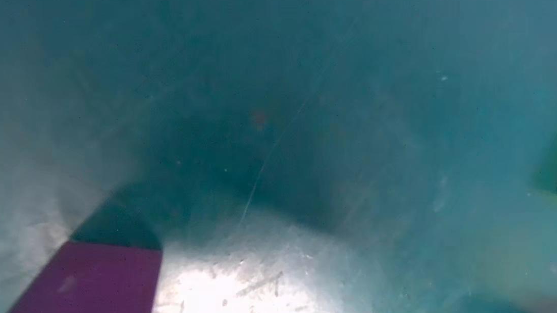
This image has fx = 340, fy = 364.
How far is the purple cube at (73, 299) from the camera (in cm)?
8.4
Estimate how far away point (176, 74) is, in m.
0.10
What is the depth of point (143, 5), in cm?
9.4
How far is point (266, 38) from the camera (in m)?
0.10
